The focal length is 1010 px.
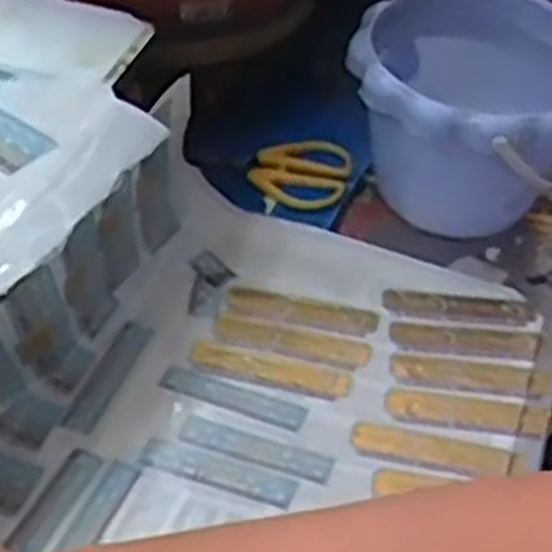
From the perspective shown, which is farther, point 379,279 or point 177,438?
point 379,279

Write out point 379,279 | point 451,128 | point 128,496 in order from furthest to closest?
point 379,279, point 451,128, point 128,496

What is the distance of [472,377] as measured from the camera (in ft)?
1.909

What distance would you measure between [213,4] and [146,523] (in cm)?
29.7

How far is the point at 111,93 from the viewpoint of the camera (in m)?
0.527

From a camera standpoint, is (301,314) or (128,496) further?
(301,314)

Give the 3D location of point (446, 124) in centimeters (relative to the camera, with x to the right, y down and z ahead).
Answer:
(9.6, -8.5, 57.8)

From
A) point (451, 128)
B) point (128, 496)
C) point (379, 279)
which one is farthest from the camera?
point (379, 279)

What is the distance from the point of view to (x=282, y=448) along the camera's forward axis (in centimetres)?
53.8

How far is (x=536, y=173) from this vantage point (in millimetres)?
590

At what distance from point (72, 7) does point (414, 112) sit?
0.663 ft

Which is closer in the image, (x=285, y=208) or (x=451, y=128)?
(x=451, y=128)

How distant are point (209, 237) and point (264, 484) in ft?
0.603

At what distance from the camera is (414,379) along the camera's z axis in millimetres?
578

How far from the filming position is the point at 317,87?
2.553 ft

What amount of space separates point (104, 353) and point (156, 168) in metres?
0.115

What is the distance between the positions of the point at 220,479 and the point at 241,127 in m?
0.341

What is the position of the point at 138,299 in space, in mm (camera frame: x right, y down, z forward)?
(-82, 14, 603)

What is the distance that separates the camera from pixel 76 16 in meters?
0.578

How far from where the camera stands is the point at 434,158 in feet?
2.004

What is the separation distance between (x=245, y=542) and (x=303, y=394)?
0.247 metres

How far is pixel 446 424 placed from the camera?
1.818ft

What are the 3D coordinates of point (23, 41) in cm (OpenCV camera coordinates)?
(-13.7, -12.7, 56.2)
